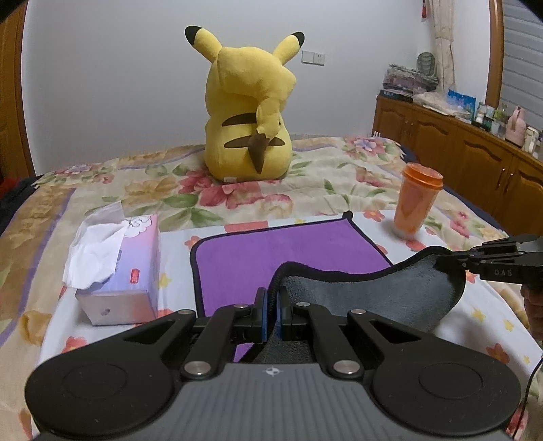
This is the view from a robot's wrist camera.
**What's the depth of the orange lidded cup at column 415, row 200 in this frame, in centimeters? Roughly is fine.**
about 40 centimeters

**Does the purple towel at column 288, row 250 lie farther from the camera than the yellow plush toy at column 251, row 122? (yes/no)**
no

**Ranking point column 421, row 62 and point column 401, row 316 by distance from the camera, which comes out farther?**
point column 421, row 62

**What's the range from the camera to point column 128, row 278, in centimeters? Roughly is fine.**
about 24 centimeters

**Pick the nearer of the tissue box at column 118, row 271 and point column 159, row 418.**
point column 159, row 418

